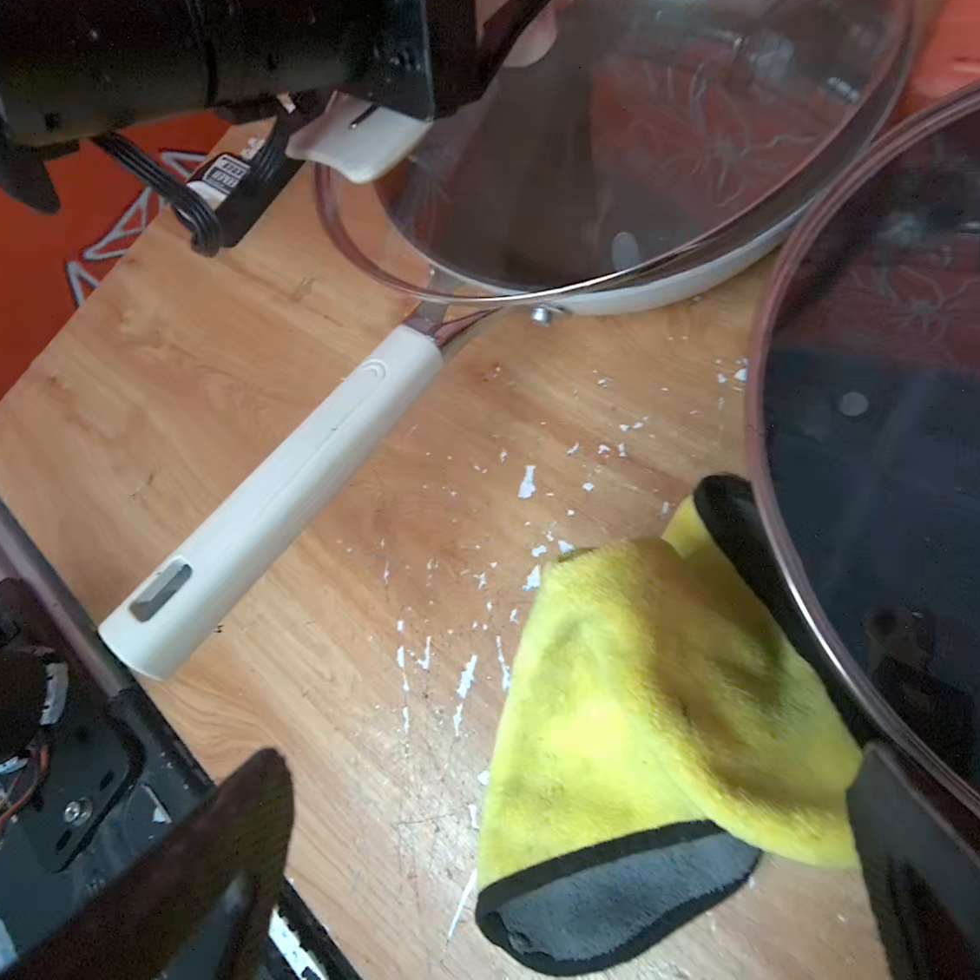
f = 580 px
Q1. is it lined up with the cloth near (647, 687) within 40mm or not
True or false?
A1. false

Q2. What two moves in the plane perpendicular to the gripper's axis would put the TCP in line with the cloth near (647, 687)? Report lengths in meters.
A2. The gripper should go 0.024m to the right and 0.074m down.

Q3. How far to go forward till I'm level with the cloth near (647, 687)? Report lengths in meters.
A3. The cloth near (647, 687): 0.086m.

